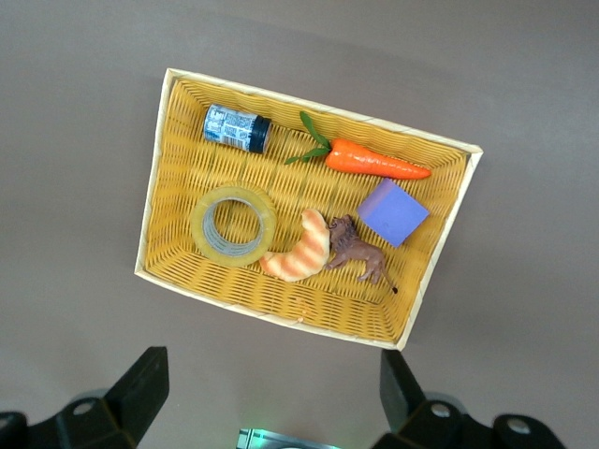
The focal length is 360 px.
A guess about which side of the tape the toy carrot is on turned out incorrect. Which side was guessed, left or right?

left

If the tape tows the toy carrot behind it, which way is the pair heading in the image, left or right?

left

